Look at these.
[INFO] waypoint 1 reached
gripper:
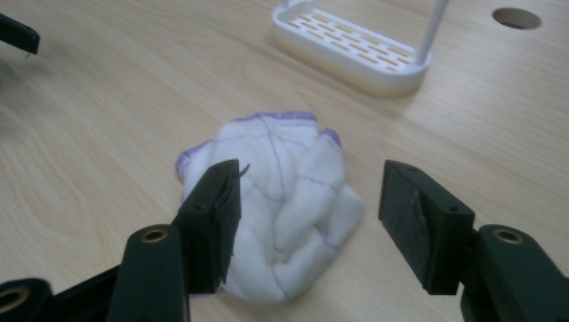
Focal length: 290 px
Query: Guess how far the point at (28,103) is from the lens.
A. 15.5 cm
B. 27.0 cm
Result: B. 27.0 cm
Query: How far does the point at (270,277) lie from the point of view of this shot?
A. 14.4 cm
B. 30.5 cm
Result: A. 14.4 cm
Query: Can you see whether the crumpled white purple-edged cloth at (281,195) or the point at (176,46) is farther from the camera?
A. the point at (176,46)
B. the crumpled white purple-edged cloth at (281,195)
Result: A. the point at (176,46)
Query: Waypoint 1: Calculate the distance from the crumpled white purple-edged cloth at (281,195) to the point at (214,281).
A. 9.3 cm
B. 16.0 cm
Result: A. 9.3 cm
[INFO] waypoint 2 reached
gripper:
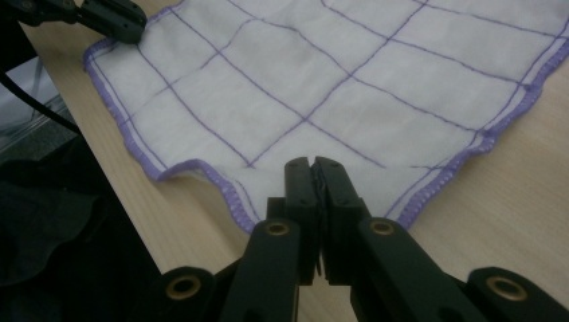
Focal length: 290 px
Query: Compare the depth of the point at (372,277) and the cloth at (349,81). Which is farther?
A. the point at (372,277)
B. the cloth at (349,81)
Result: B. the cloth at (349,81)
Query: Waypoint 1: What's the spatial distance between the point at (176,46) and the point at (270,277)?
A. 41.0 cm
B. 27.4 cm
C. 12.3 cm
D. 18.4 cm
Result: B. 27.4 cm
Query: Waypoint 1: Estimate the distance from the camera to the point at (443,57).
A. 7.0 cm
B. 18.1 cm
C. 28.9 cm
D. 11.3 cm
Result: C. 28.9 cm
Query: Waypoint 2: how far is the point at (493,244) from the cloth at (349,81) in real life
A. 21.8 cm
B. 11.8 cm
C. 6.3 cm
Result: B. 11.8 cm
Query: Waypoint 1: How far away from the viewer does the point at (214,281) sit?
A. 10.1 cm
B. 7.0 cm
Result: B. 7.0 cm
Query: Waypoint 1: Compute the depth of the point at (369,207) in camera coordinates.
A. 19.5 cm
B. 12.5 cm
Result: A. 19.5 cm
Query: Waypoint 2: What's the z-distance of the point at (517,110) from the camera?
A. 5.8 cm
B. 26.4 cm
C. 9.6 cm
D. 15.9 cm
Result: D. 15.9 cm
